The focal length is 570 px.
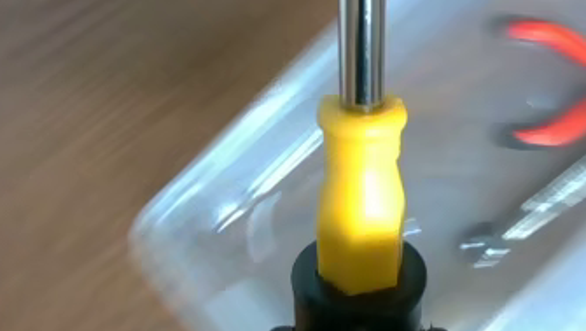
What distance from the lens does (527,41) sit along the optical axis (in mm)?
349

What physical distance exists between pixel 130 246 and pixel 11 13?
0.179m

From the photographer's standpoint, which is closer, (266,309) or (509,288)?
(509,288)

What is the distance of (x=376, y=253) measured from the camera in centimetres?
7.7

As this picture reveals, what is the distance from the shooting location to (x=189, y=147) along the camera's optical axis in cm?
37.9

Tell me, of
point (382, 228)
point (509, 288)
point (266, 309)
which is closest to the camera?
point (382, 228)

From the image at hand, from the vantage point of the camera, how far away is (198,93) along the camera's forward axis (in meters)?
0.382

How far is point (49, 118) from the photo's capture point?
1.299 feet

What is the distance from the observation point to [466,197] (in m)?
0.346

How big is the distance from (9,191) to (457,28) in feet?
1.015

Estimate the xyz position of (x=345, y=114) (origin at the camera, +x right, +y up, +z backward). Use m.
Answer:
(0.007, 0.007, -0.073)

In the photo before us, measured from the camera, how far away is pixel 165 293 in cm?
37.1

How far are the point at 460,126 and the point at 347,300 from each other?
0.294 m

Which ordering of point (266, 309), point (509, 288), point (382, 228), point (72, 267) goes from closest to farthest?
point (382, 228) < point (509, 288) < point (266, 309) < point (72, 267)

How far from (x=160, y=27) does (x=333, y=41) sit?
116 mm

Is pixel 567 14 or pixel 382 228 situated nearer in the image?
pixel 382 228

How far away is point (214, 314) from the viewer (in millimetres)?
364

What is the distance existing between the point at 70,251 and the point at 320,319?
33.9 centimetres

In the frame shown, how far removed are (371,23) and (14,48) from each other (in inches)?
15.50

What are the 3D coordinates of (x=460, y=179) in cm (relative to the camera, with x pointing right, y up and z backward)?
(10.6, -0.9, -34.8)

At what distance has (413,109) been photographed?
1.170 feet

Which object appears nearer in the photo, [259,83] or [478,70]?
[478,70]

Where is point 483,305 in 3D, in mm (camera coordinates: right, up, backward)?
(117, -86, -337)
